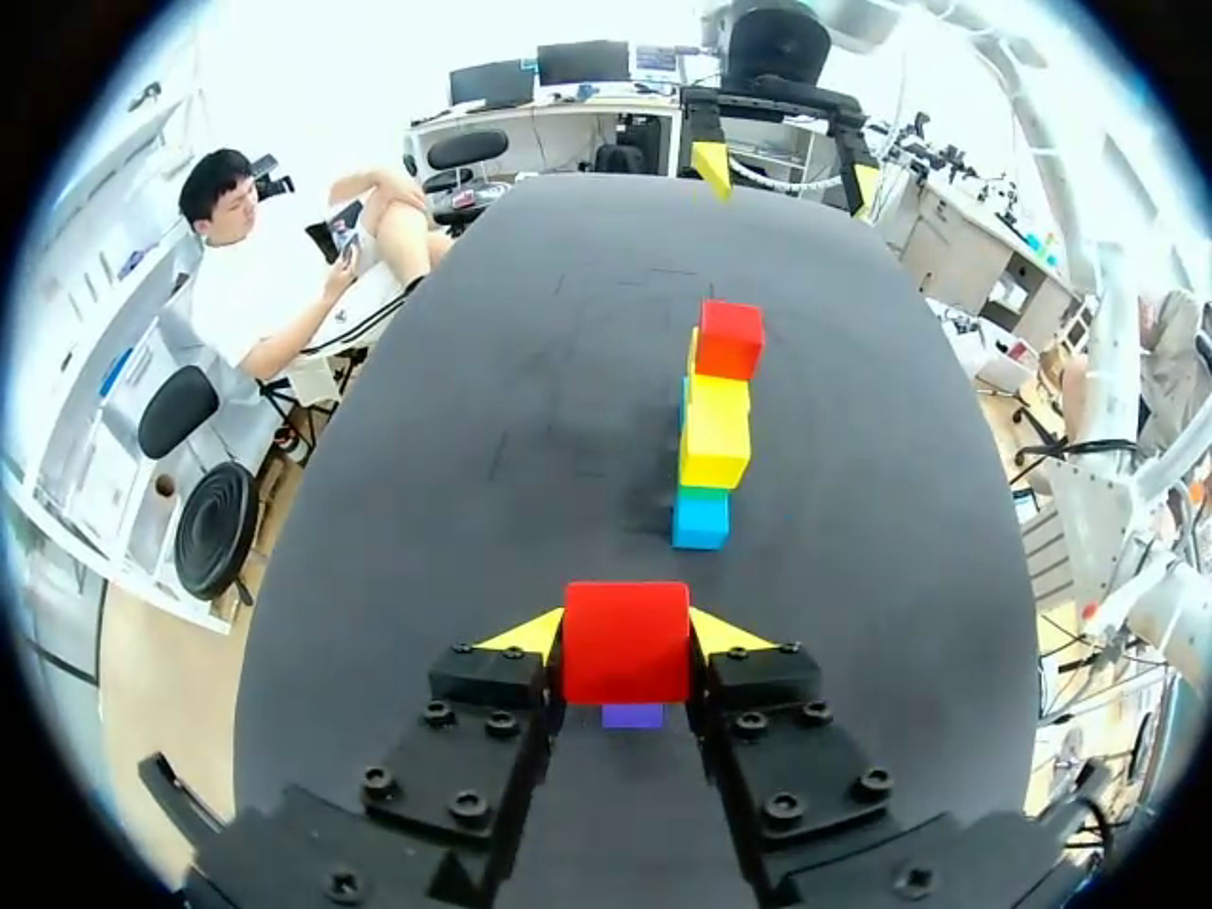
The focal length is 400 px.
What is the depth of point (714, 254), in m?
0.44
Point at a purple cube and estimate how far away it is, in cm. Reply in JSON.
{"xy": [616, 714], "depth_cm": 17.1}
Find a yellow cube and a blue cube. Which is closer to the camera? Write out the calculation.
Yellow cube: at (712, 455), depth ~ 18.1 cm
Blue cube: at (701, 510), depth ~ 22.8 cm
Depths: 18.1 < 22.8
Closer: yellow cube
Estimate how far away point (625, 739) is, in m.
0.19
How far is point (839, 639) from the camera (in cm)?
21.3
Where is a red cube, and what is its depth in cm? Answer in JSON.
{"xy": [730, 330], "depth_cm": 18.6}
